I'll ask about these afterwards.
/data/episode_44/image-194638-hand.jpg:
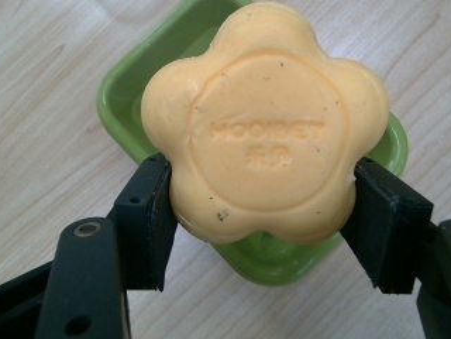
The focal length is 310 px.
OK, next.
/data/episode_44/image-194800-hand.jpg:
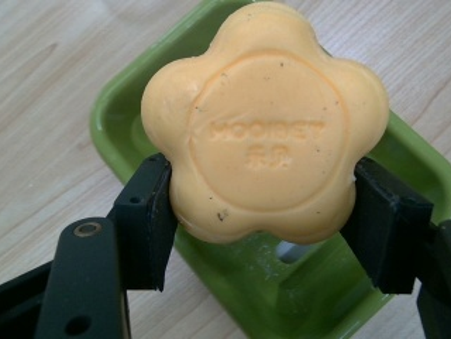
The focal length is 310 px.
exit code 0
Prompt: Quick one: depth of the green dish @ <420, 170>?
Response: 11.0 cm

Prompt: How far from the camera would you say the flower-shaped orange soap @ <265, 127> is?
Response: 6.3 cm

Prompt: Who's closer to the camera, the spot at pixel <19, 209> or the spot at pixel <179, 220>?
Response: the spot at pixel <179, 220>

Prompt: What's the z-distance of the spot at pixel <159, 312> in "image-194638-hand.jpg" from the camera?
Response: 15.8 cm

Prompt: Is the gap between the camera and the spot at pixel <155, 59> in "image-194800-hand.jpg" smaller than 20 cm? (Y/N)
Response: Y

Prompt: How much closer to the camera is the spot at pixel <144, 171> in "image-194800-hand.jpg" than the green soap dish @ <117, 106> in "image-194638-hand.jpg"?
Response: 6.8 cm

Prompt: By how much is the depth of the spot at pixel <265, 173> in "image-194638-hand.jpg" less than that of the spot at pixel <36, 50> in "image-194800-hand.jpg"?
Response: 10.5 cm

